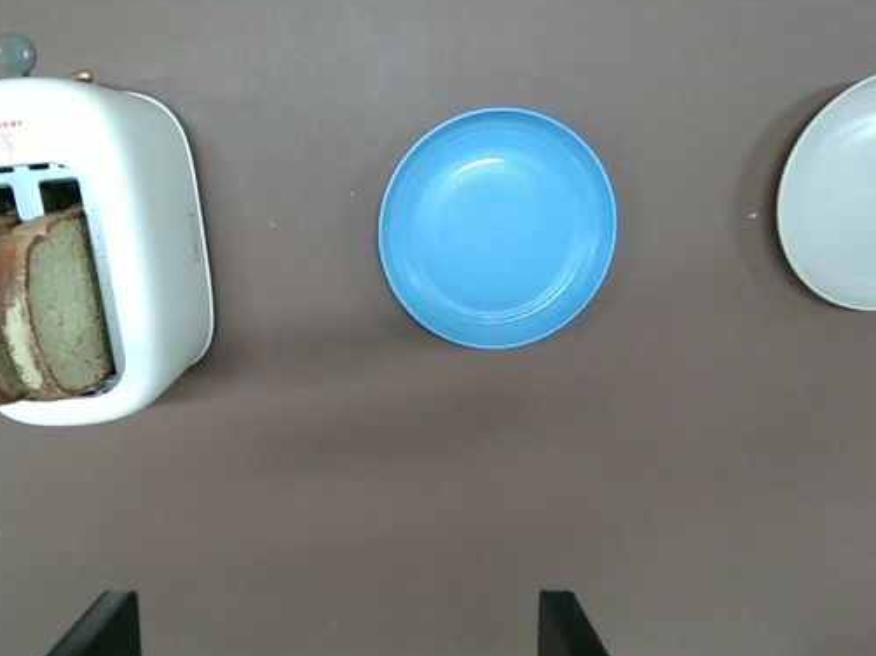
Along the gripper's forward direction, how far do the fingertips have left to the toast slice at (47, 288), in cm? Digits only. 23.3
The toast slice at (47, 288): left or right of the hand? left
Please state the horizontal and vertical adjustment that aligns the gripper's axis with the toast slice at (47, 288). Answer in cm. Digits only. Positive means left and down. [18.5, -7.7]
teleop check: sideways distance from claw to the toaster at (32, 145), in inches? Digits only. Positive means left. 8.0
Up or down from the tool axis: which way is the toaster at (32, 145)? up
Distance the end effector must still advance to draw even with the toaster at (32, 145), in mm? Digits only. 257
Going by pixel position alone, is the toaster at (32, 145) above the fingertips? yes
